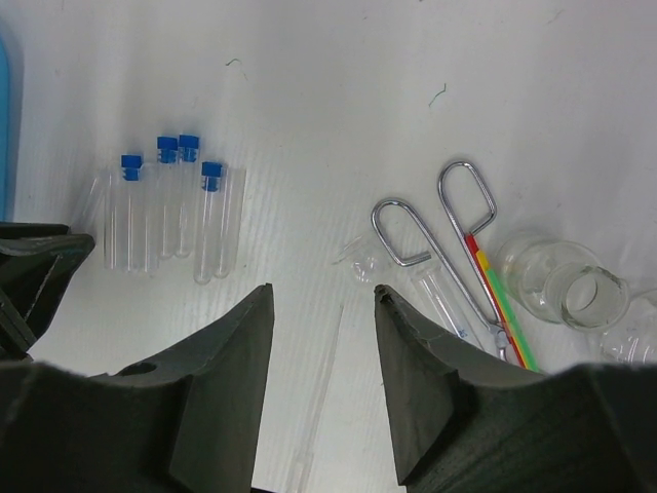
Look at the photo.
For the fingertips to be even with the blue lid near (186,141), the arm must advance 5 in.
In this image, the blue lid near (186,141) sits on the gripper's left.
